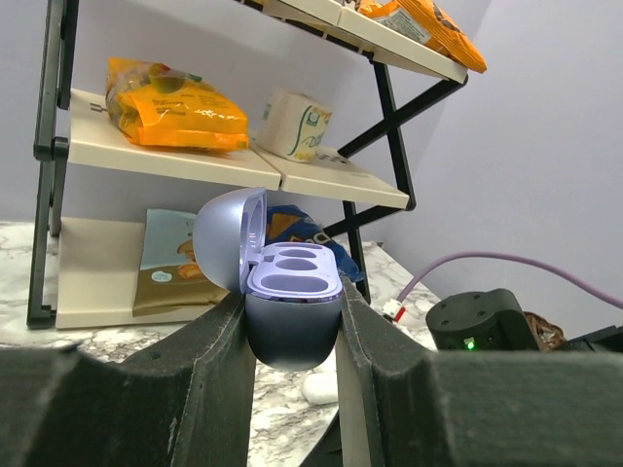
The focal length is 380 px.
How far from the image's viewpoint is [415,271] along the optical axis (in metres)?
0.99

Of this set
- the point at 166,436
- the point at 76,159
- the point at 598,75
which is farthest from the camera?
the point at 598,75

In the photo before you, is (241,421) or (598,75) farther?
(598,75)

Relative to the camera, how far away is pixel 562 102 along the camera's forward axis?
72.2 centimetres

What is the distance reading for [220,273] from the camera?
0.400ft

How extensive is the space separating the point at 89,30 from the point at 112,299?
0.39 metres

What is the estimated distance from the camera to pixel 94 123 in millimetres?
436

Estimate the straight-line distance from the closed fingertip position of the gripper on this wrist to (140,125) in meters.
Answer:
0.33

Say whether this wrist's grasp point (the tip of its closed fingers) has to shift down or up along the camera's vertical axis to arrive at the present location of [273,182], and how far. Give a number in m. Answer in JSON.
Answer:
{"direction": "up", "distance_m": 0.089}

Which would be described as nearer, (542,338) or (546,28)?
(542,338)

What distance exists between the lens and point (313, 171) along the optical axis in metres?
0.57

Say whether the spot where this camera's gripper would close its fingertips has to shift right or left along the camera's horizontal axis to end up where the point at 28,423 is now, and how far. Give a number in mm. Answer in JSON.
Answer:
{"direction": "left", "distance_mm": 18}

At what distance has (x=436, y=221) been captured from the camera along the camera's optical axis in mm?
945

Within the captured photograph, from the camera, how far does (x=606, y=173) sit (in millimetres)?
656

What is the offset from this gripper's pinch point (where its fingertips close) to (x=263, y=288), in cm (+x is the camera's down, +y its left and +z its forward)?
(-0.4, 0.9, -3.4)

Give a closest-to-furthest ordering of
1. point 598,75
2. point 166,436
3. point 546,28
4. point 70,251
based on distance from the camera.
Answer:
point 166,436, point 70,251, point 598,75, point 546,28

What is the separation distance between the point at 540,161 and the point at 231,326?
0.82 metres

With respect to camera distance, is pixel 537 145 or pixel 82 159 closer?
pixel 82 159

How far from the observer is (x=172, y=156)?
1.344 feet

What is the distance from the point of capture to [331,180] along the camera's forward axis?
0.55 meters

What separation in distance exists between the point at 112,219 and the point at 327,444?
0.55 metres

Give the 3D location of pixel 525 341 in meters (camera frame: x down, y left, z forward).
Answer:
(0.075, -0.154, 0.276)

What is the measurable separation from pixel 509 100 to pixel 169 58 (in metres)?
0.68

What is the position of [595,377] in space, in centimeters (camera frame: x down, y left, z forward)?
(1.2, -2.4, 3.3)

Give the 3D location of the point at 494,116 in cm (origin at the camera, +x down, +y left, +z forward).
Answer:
(-26.9, -39.7, 83.6)

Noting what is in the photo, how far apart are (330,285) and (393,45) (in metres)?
0.44

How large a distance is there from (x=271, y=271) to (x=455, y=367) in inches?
3.79
